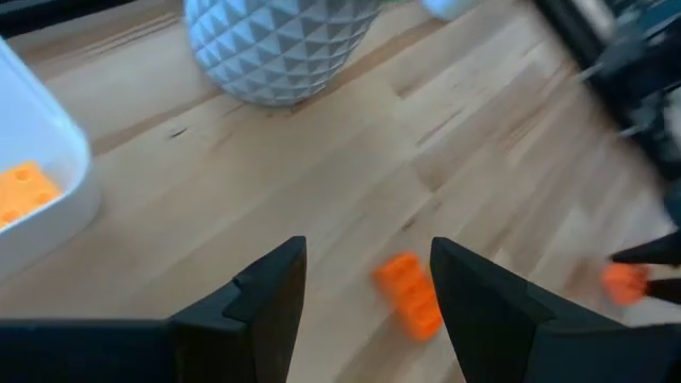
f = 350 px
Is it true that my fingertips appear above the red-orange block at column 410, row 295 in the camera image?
yes

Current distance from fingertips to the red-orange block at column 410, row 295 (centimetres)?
18.0 cm

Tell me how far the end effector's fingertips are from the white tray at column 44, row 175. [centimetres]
20.5 cm

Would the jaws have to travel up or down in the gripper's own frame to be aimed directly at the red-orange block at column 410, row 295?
down

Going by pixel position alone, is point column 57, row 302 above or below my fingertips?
below

